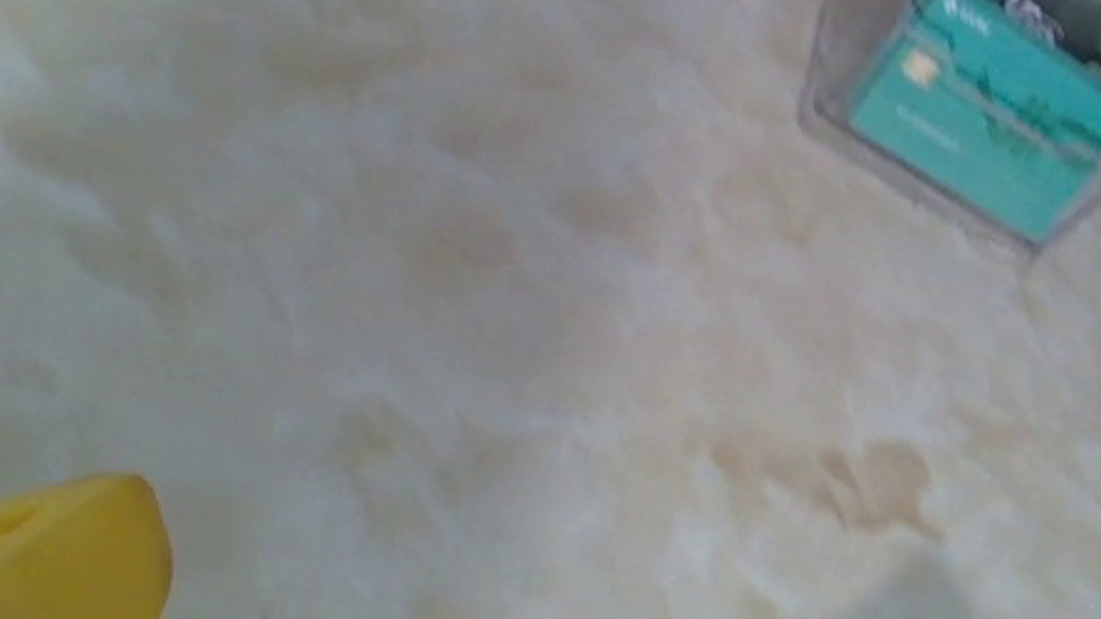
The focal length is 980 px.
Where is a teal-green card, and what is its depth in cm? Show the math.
Position in the image: (990, 112)
Endpoints: (937, 181), (1038, 38)
Size in pixels = sqrt((1038 - 937)**2 + (181 - 38)**2) = 175 px
Physical size ~ 5.8 cm
Depth = focal length * physical size / size in pixels = 980 * 5.8 / 175 = 32.5 cm
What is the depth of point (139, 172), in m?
0.22
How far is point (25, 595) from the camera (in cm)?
7.5
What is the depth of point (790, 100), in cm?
33.0
